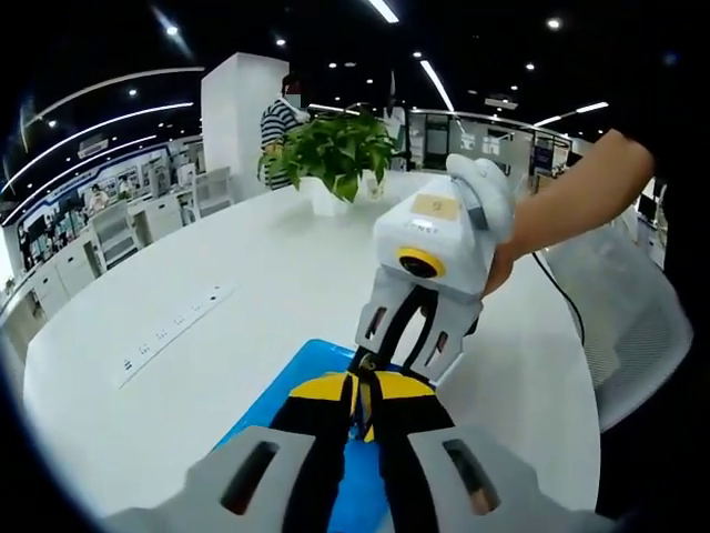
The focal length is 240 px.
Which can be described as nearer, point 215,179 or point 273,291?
point 273,291

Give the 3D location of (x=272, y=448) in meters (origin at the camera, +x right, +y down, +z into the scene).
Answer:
(-0.025, 0.052, 0.048)

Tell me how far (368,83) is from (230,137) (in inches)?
123.15

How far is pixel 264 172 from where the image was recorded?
0.575 m

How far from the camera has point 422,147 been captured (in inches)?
209.29

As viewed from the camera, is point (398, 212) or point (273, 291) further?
point (273, 291)

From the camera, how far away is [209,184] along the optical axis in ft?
6.483

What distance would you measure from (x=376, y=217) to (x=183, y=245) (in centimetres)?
60.8

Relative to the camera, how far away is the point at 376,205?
2.630 ft

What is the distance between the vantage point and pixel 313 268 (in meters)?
0.432

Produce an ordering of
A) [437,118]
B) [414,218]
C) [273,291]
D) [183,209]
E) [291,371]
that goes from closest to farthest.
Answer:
1. [414,218]
2. [291,371]
3. [273,291]
4. [183,209]
5. [437,118]

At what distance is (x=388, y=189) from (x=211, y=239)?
2.609ft

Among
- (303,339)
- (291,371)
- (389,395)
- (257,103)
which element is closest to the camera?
(389,395)

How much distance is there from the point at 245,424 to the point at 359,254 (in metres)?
0.380

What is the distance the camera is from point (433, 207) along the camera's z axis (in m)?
0.114

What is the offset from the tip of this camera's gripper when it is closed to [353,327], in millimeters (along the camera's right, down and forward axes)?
(-12, 20, 182)

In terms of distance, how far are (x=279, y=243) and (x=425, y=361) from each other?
0.471m

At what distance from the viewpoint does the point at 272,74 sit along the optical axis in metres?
2.393

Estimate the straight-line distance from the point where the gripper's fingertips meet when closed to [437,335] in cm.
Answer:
6.1

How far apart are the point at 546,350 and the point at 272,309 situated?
15.64 inches

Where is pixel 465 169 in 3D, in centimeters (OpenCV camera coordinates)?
(5.9, -5.4, 11.4)

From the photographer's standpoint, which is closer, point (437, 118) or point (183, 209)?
point (183, 209)

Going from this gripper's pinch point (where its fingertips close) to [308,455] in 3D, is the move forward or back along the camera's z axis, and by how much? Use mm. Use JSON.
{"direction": "back", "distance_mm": 70}

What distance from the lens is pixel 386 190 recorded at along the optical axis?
1.042m

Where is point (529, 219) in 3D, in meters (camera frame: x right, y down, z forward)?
(0.154, -0.043, 0.168)

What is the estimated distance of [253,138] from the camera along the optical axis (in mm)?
2538

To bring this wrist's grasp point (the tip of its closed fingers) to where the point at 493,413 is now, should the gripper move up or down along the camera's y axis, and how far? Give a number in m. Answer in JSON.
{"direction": "down", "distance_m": 0.088}
